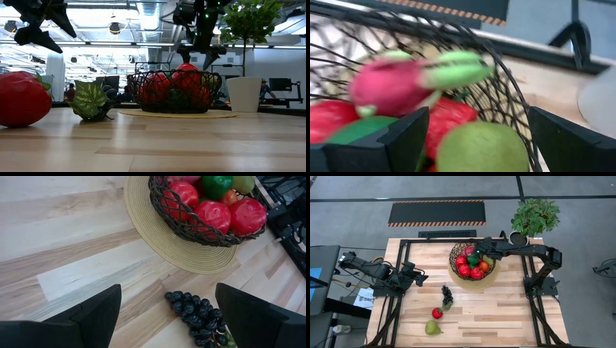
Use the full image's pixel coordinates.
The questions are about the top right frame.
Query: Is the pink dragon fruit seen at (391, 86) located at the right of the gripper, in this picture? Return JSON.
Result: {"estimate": false}
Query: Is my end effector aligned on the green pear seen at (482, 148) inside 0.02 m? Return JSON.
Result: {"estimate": false}
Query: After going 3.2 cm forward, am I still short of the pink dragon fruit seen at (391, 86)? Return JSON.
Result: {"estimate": true}
